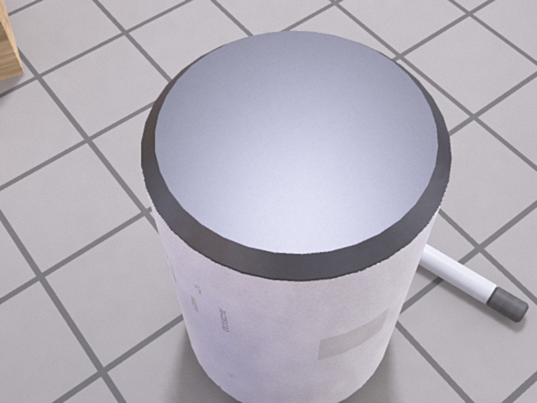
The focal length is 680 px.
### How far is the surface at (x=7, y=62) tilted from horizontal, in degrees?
90°

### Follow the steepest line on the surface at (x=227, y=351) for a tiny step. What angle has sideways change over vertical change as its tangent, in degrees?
0°

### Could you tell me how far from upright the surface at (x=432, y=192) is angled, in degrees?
45°

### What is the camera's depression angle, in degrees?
57°

